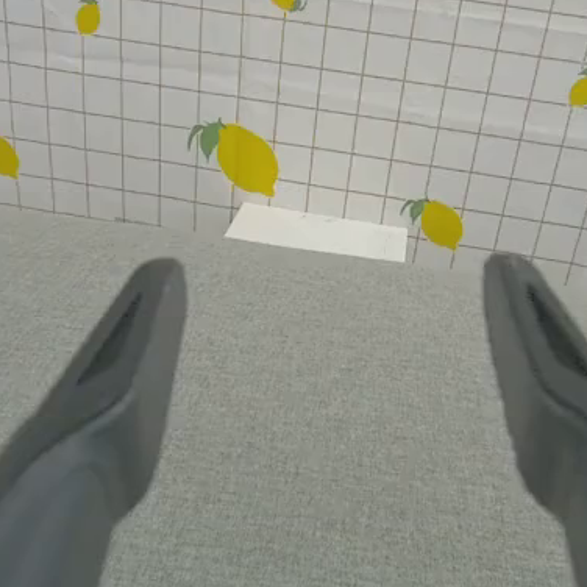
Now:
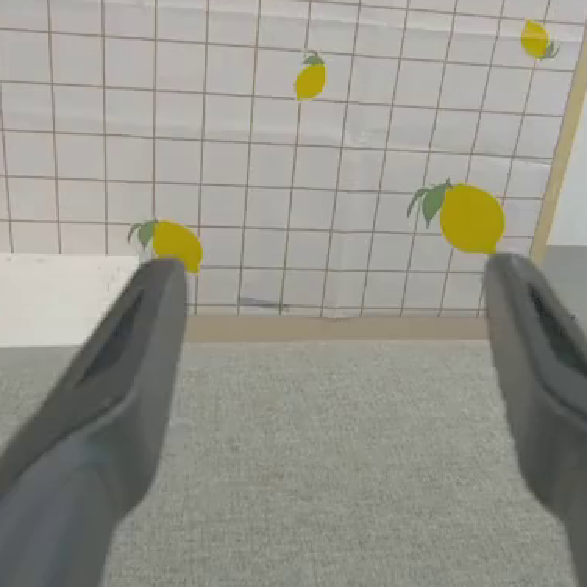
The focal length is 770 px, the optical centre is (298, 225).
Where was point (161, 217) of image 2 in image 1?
[432, 197]
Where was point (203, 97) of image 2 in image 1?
[486, 97]
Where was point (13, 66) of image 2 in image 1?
[334, 58]
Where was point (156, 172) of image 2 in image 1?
[435, 158]
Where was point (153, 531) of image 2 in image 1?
hidden
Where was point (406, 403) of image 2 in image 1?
out of view
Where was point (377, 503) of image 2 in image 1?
out of view
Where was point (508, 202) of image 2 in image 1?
out of view
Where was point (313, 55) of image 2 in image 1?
out of view
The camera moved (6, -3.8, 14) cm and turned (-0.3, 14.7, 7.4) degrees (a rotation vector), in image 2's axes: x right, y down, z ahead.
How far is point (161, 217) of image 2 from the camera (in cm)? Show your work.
Same point in image 1: (432, 197)
Lens distortion: small
Corrected for the turn = (432, 197) rotated by (0.3, -14.7, -7.4) degrees = (229, 189)
Shift in x = 229 - 161 = 68 px
Pixels from centre = 229 - 298 = -69 px
Depth = (focal length * move right - pixels from centre * move ahead) / shift = (770 * 6 - (-69) * 14) / 68 = (4620 - (-966)) / 68 = 5586 / 68 = 82.1 cm
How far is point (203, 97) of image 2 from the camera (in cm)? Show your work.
Same point in image 1: (486, 97)
Lens distortion: small
Corrected for the turn = (486, 97) rotated by (0.3, -14.7, -7.4) degrees = (268, 86)
Shift in x = 268 - 203 = 65 px
Pixels from centre = 268 - 298 = -30 px
Depth = (focal length * move right - pixels from centre * move ahead) / shift = (770 * 6 - (-30) * 14) / 65 = (4620 - (-420)) / 65 = 5040 / 65 = 77.5 cm
